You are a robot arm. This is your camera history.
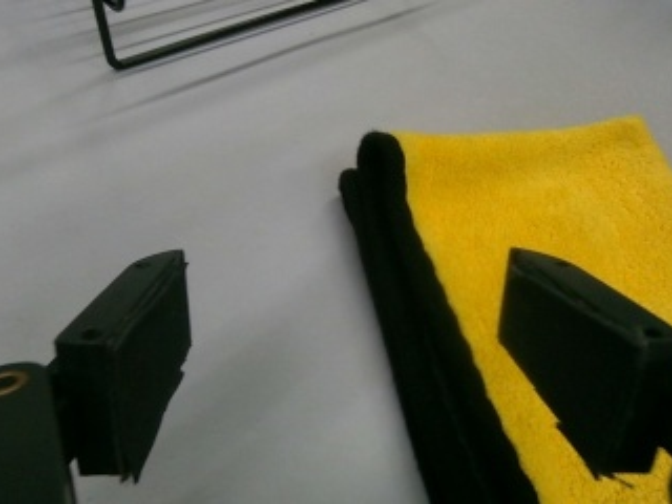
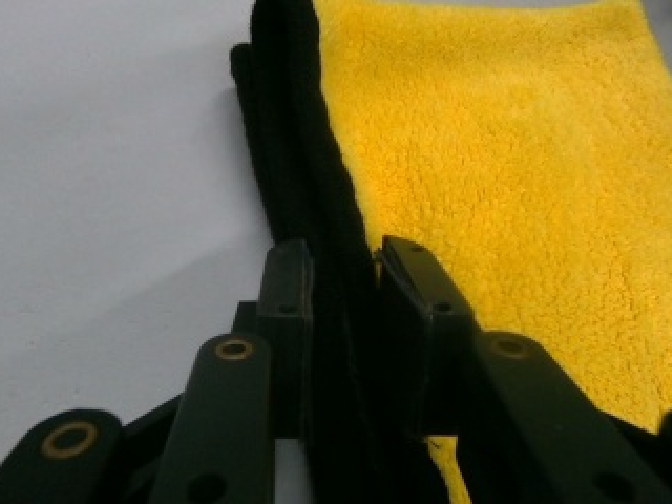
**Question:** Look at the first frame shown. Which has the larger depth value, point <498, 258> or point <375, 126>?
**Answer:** Of point <498, 258> and point <375, 126>, the one farther from the camera is point <375, 126>.

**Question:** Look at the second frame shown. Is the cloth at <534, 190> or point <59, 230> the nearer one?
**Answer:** Of the cloth at <534, 190> and point <59, 230>, the lower depth value goes to point <59, 230>.

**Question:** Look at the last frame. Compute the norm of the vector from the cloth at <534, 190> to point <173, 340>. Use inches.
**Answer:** Measured point to point, the cloth at <534, 190> and point <173, 340> are 4.3 inches apart.

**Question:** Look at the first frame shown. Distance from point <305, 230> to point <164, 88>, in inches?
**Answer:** Going straight from point <164, 88> to point <305, 230> covers 3.8 inches.

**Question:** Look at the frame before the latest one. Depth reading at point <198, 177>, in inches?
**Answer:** By my estimate, point <198, 177> is 7.0 inches from the camera.

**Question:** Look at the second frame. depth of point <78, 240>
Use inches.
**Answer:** By my estimate, point <78, 240> is 4.1 inches from the camera.

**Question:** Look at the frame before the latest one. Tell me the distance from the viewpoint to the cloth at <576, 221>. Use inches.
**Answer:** Relative to the camera, the cloth at <576, 221> sits at a depth of 7.5 inches.

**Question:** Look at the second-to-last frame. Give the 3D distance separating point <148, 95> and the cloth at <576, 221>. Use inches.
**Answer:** Point <148, 95> and the cloth at <576, 221> sit about 7.4 inches from each other.

